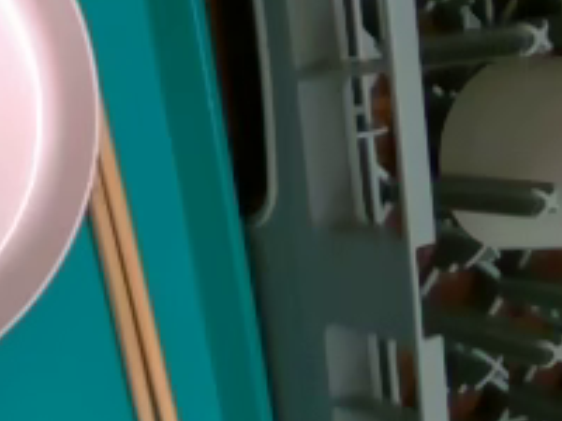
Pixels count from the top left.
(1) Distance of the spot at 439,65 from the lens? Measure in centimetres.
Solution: 35
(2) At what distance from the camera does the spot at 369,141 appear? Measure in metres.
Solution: 0.30
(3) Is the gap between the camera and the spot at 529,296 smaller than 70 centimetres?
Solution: Yes.
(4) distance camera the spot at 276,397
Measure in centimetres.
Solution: 36
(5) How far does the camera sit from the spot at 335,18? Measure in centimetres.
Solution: 30
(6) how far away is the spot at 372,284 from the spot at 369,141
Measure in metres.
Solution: 0.05
